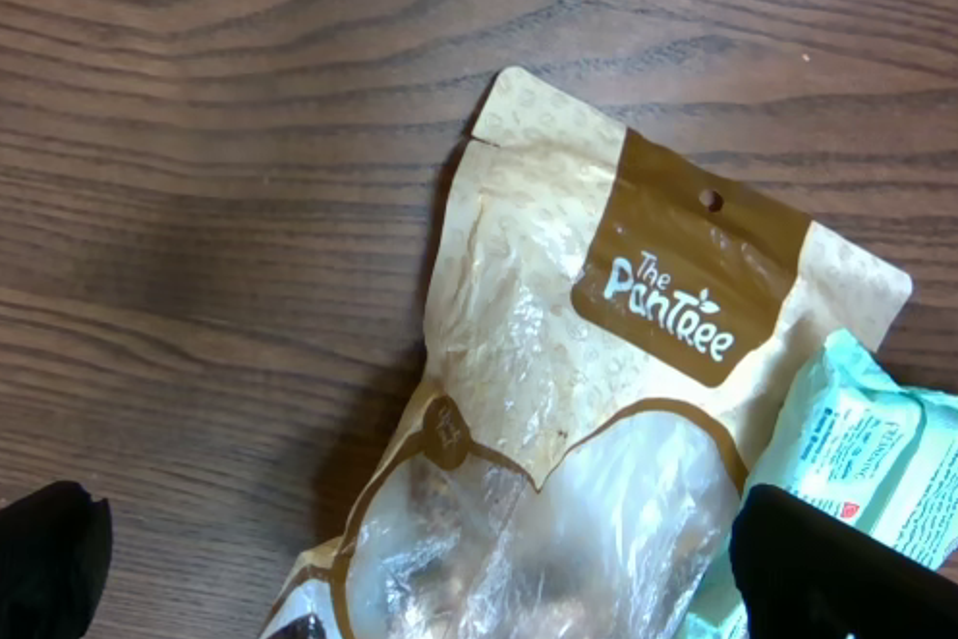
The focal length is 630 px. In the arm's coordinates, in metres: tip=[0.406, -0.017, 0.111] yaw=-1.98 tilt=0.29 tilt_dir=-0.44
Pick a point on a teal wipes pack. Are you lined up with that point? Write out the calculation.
Teal wipes pack: at (891, 452)
Spot straight below the gripper: (391, 341)
Error right in the picture ≈ 0.145 m
Error up in the picture ≈ -0.023 m
Picture right, in the arm's axes = (cos(yaw), sin(yaw)) = (cos(-1.98), sin(-1.98)) = (-0.398, -0.917)
Picture up, in the arm's axes = (-sin(yaw), cos(yaw)) = (0.917, -0.398)
Move = error right × picture right + error up × picture up = 0.145 × (-0.398, -0.917) + (-0.023) × (0.917, -0.398) = (-0.079, -0.124) m
New position = tip + move = (0.406, -0.017) + (-0.079, -0.124) = (0.327, -0.141) m
Length of the move = √((-0.079)² + (-0.124)²) = 0.147 m
Lined up (within 0.02 m)? 0.147 ≥ 0.02, so no
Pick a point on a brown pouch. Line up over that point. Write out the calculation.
Brown pouch: at (642, 294)
Spot straight below the gripper: (391, 341)
Error right in the picture ≈ 0.072 m
Error up in the picture ≈ 0.022 m
Picture right, in the arm's axes = (cos(yaw), sin(yaw)) = (cos(-1.98), sin(-1.98)) = (-0.398, -0.917)
Picture up, in the arm's axes = (-sin(yaw), cos(yaw)) = (0.917, -0.398)
Move = error right × picture right + error up × picture up = 0.072 × (-0.398, -0.917) + 0.022 × (0.917, -0.398) = (-0.008, -0.075) m
New position = tip + move = (0.406, -0.017) + (-0.008, -0.075) = (0.398, -0.092) m
Length of the move = √((-0.008)² + (-0.075)²) = 0.075 m
Lined up before the move (within 0.02 m)? 0.075 ≥ 0.02, so no
